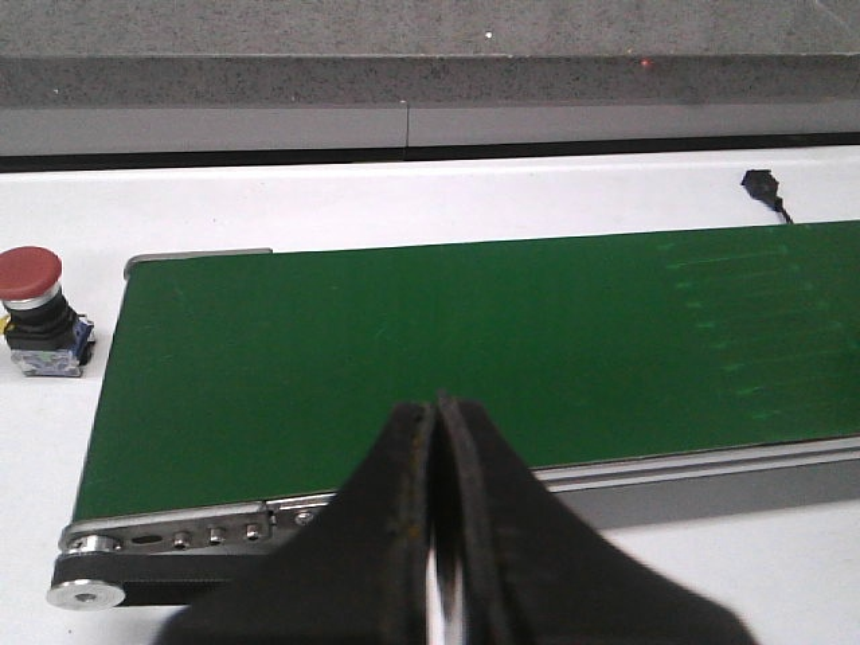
What is the remaining forward travel for the fingers to reach the red button (m)?
0.241
Sideways move to line up with the red button, please. I need it in m.
left by 0.207
